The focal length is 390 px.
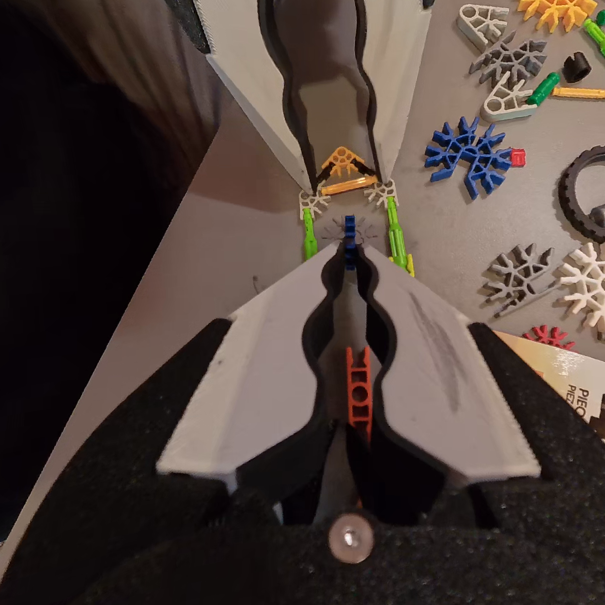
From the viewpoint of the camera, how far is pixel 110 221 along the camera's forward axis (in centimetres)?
25.5

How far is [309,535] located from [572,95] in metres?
0.208

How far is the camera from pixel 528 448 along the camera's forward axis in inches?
2.49

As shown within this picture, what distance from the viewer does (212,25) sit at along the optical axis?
0.127 meters

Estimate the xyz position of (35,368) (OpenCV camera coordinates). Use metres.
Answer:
(-0.127, 0.031, 0.213)

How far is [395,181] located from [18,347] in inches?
7.59

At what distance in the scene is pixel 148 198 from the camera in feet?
0.970

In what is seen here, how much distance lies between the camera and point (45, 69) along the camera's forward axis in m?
0.244

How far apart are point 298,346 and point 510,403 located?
1.79 inches

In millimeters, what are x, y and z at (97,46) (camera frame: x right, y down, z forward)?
(-156, -202, 325)

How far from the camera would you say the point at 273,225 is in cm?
18.2

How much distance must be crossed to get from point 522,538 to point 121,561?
0.181 ft

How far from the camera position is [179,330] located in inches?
7.15

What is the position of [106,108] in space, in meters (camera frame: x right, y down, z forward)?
(-0.128, -0.131, 0.279)

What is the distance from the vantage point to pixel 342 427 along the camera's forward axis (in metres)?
0.161

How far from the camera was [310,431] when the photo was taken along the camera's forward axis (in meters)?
0.071
